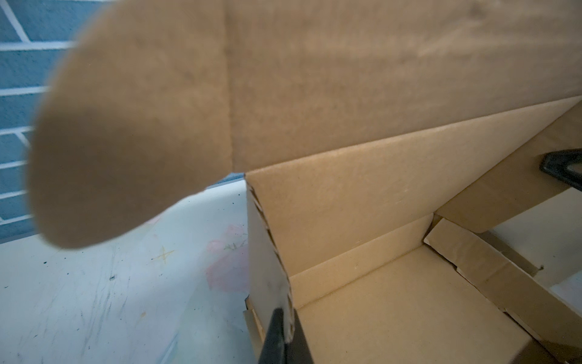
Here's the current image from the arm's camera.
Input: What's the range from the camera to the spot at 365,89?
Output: Around 66 mm.
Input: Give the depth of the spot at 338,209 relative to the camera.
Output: Around 126 mm.
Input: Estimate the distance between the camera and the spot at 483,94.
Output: Around 88 mm.
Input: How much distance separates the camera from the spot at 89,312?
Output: Around 236 mm.
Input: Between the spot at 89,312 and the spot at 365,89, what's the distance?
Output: Around 341 mm.
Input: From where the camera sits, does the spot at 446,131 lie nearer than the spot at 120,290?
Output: Yes.
